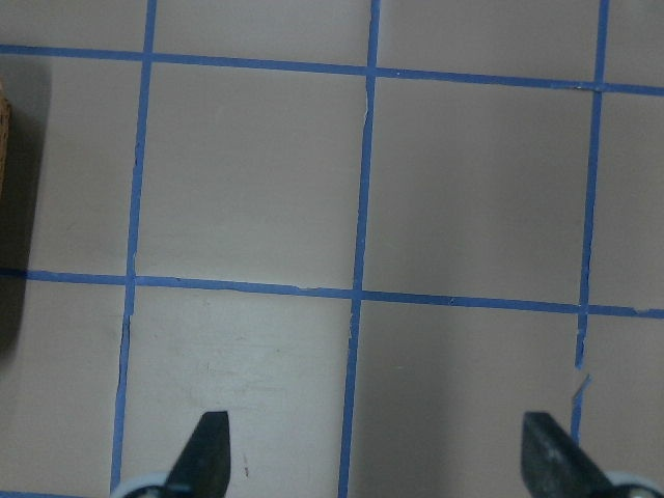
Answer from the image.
**Question:** camera to the spot at pixel [156, 205] distance pls
**Answer:** Depth: 20.2 inches.

**Question:** Please report the distance between the lens and the spot at pixel [252, 348].
**Answer:** The spot at pixel [252, 348] sits about 20.1 inches away.

**Question:** Along the viewing direction, how far away is the spot at pixel [623, 76]?
**Answer:** About 20.3 inches from the camera.

**Question:** For this image, determine the depth of the spot at pixel [383, 127].
**Answer:** I'd say 20.3 inches.

**Question:** How far is the spot at pixel [608, 442] from where the picture was taken?
**Answer:** That's 20.1 inches.

